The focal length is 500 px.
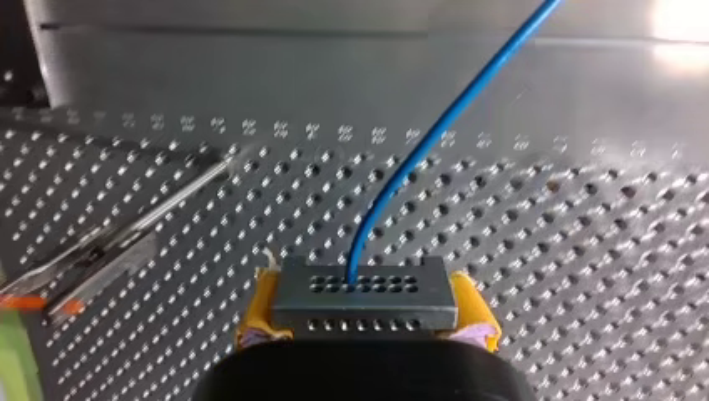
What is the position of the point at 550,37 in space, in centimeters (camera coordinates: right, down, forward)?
(9.8, -8.9, 25.5)

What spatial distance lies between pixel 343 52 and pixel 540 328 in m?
0.21

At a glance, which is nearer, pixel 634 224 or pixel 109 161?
pixel 634 224

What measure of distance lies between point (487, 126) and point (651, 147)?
3.37 inches

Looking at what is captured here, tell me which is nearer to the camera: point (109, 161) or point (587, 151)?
point (587, 151)

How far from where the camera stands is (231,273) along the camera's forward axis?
0.36 meters

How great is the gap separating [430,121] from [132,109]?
0.604ft

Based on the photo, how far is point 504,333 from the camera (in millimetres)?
334

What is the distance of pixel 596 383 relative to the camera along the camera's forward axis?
0.34 m

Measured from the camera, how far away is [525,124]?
0.903 feet

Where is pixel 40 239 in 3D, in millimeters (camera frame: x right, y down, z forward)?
(-235, 19, 376)

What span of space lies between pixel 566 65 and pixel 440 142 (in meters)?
0.07

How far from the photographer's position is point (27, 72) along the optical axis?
1.027 feet

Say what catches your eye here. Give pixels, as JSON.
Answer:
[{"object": "flat grey connector", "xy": [363, 299]}]

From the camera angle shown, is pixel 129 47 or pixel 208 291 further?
pixel 208 291

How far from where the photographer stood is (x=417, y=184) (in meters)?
0.30

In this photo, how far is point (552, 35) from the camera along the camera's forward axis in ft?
0.83

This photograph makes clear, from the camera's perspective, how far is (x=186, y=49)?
293 millimetres
